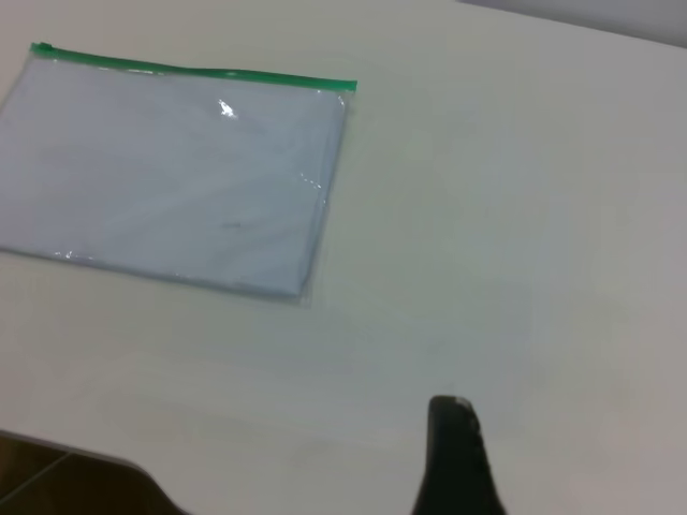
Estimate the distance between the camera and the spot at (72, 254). approx. 53 centimetres
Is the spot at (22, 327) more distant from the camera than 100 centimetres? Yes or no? no
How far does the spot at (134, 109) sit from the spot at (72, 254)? approx. 16 centimetres
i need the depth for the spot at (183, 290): approx. 52 centimetres
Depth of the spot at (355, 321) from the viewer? approx. 51 centimetres
